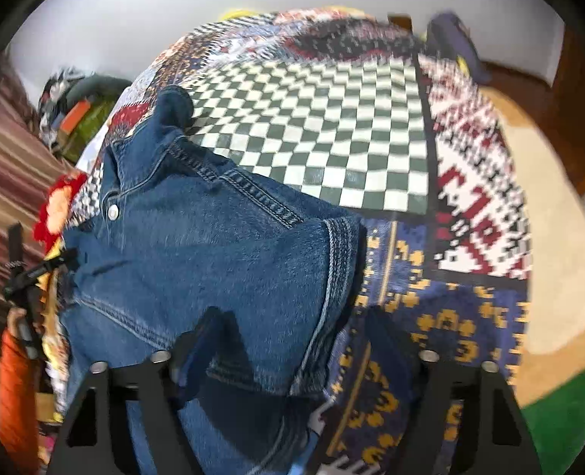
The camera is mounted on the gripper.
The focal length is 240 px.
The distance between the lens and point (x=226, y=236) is 157 mm.
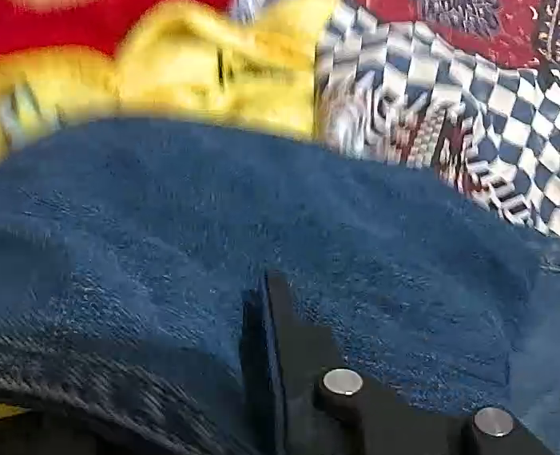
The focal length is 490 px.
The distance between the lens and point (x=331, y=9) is 285 mm.
